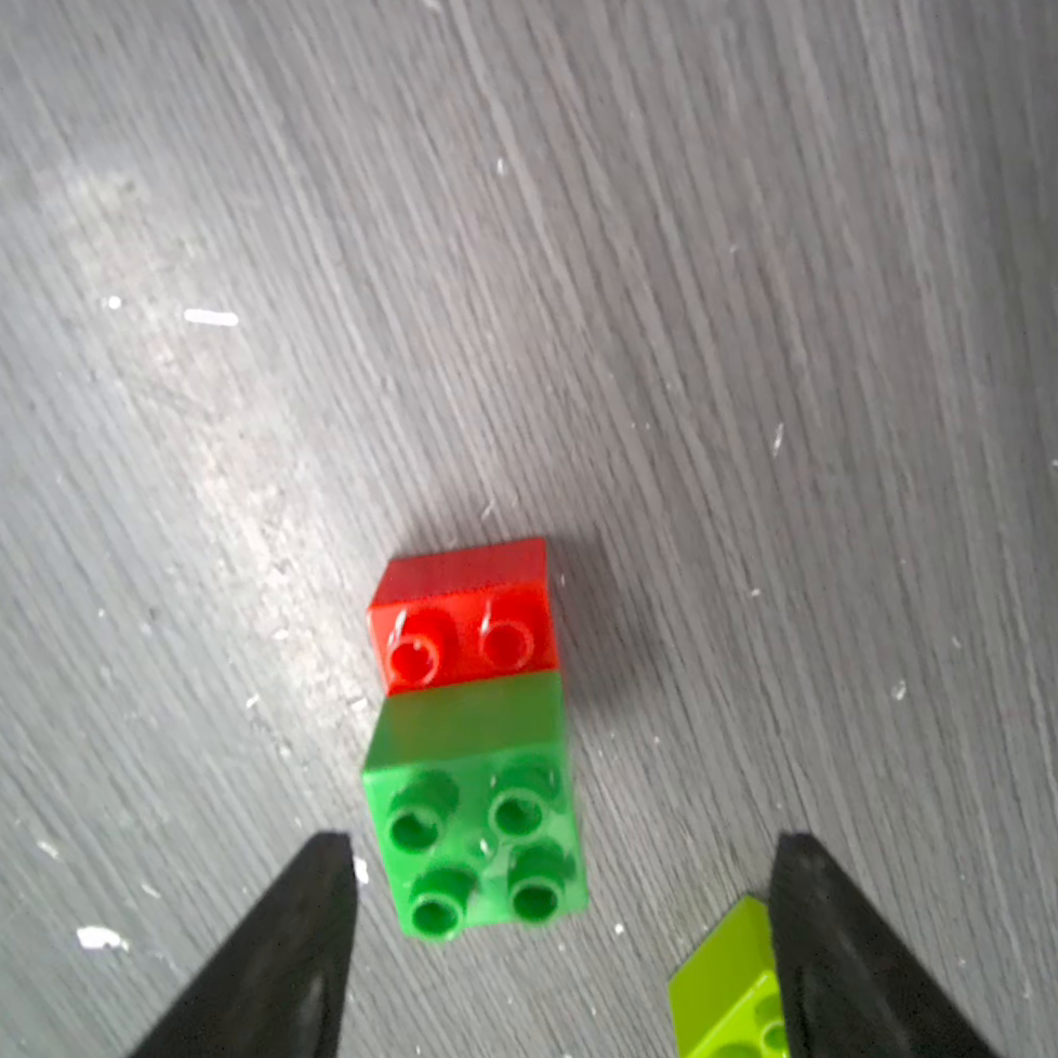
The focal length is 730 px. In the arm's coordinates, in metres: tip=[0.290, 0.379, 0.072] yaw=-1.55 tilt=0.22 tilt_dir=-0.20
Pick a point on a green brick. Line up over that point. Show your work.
Green brick: pixel (471, 792)
Going straight down, the gripper lands at: (583, 774)
Offset right in the image ≈ -0.018 m
Offset up in the image ≈ -0.003 m
Image right, in the arm's axes = (cos(yaw), sin(yaw)) = (cos(-1.55), sin(-1.55)) = (0.021, -1.000)
Image up, in the arm's axes = (-sin(yaw), cos(yaw)) = (1.000, 0.021)
Move = offset right × image right + offset up × image up = -0.018 × (0.021, -1.000) + (-0.003) × (1.000, 0.021) = (-0.003, 0.018) m
Target = tip + move = (0.290, 0.379) + (-0.003, 0.018) = (0.287, 0.397) m
Distance to move = √((-0.003)² + 0.018²) = 0.018 m
Lined up before the move (within 0.02 m)? 0.018 < 0.02, so yes
